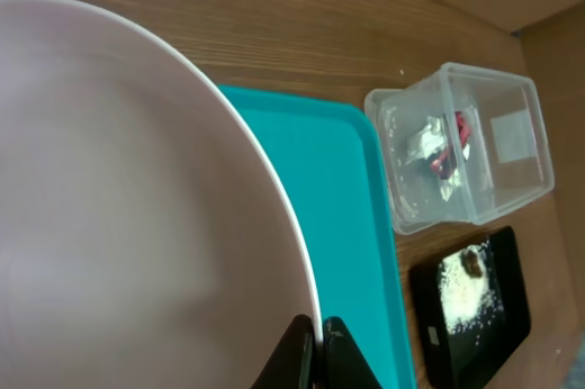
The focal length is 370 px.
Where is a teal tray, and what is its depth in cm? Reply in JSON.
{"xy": [314, 134], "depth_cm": 38.9}
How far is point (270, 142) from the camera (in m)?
0.349
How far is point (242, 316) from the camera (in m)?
0.121
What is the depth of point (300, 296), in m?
0.103
